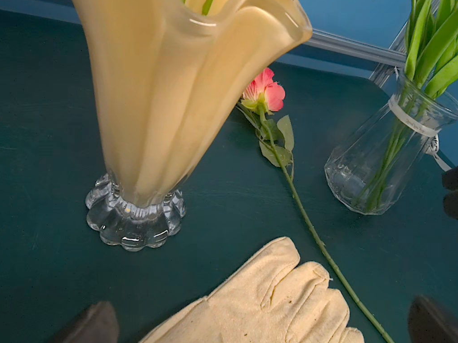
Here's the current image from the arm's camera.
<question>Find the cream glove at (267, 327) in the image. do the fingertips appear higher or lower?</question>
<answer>higher</answer>
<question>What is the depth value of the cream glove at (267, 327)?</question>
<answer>257 millimeters</answer>
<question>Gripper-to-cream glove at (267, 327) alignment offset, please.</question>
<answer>3 millimeters right; 169 millimeters down</answer>
